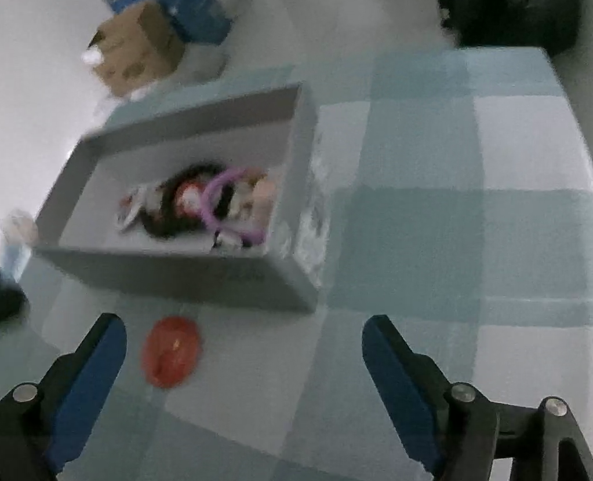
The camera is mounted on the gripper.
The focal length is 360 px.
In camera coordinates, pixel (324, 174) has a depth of 19cm.
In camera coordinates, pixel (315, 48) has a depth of 102cm.
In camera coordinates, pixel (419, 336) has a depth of 15cm.
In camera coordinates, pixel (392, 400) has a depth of 9cm.
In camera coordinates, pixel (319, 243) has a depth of 18cm.
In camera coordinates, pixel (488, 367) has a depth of 13cm.
